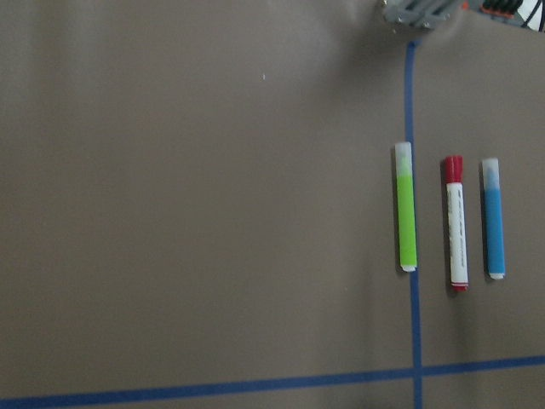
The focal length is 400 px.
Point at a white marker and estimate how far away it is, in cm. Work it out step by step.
Location: (453, 162)
Edges: (453, 156), (459, 290)
Apparent size = √((459 - 453)² + (290 - 156)²) = 134 px
Real size ≈ 14.1 cm
Distance from the camera = focal length × real size / apparent size = 400 × 14.1 / 134 = 42.1 cm
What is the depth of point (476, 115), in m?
0.450
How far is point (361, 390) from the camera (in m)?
0.374
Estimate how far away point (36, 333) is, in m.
0.306
